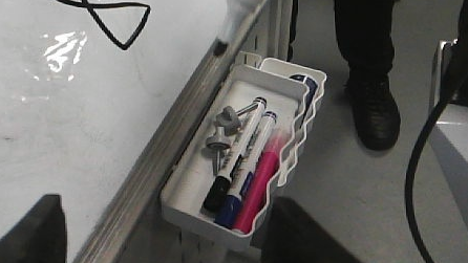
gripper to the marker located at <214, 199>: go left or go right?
Right.

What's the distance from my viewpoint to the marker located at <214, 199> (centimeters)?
46.6 centimeters.

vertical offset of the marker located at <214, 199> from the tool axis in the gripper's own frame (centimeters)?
18.8 centimeters down.

